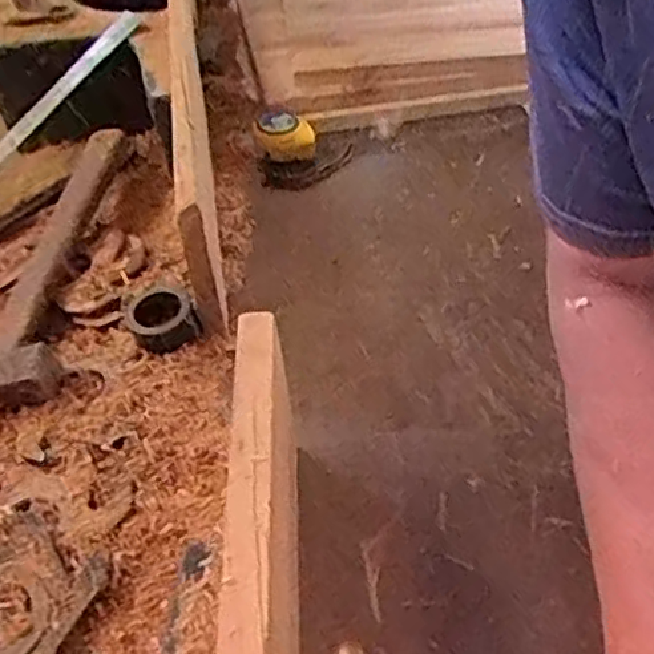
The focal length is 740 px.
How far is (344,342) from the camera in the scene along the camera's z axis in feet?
1.832

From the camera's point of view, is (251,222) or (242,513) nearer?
(242,513)

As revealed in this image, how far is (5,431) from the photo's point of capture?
0.502 m

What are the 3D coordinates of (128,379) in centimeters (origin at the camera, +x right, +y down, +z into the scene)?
(-13.7, 3.6, 52.2)

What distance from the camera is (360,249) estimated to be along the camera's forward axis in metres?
0.633

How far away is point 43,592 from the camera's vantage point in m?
0.409

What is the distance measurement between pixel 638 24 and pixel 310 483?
0.323 metres

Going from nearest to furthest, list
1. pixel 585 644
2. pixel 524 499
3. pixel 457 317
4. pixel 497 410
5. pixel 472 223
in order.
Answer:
1. pixel 585 644
2. pixel 524 499
3. pixel 497 410
4. pixel 457 317
5. pixel 472 223

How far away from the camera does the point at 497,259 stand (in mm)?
610

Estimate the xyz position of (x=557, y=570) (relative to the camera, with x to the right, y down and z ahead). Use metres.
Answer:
(0.130, 0.138, 0.411)

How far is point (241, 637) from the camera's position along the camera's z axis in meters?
0.279

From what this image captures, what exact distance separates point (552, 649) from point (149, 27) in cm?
59.5

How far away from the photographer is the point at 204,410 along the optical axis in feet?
1.697

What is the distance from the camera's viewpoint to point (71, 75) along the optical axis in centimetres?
65.3

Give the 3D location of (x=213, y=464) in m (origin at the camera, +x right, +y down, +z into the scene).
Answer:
(-0.073, 0.089, 0.483)

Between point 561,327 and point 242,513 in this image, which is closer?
point 242,513

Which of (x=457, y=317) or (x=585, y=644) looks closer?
(x=585, y=644)

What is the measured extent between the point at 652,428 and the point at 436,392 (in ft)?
0.610

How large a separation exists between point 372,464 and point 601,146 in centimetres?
24.6

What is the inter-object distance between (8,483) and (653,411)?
1.250ft

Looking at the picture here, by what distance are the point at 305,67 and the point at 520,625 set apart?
58.0 cm

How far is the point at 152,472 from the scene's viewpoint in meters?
0.476

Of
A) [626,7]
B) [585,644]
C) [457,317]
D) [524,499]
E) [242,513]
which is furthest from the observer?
[457,317]
